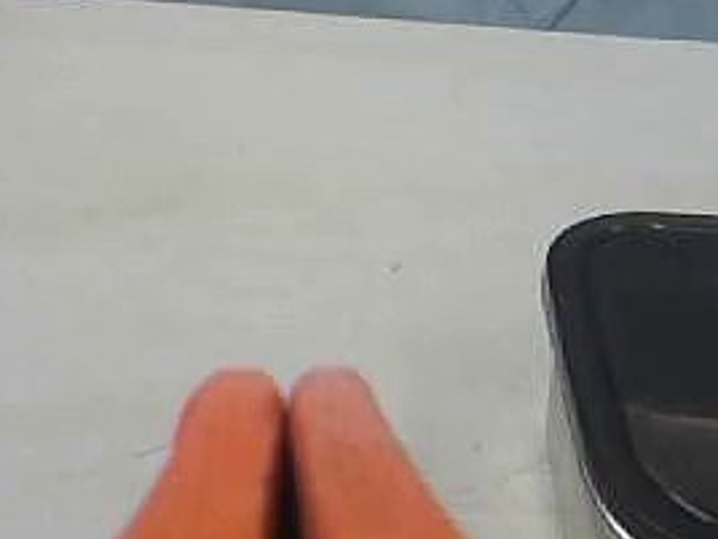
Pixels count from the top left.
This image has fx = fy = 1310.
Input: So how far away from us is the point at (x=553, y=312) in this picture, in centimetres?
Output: about 36.3 cm
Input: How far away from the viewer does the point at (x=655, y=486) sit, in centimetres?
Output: about 30.6 cm
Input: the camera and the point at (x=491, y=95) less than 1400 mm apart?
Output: yes
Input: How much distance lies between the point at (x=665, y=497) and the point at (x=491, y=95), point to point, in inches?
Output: about 13.7 in
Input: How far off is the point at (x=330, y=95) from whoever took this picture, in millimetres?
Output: about 607 mm
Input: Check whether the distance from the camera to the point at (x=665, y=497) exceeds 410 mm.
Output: no
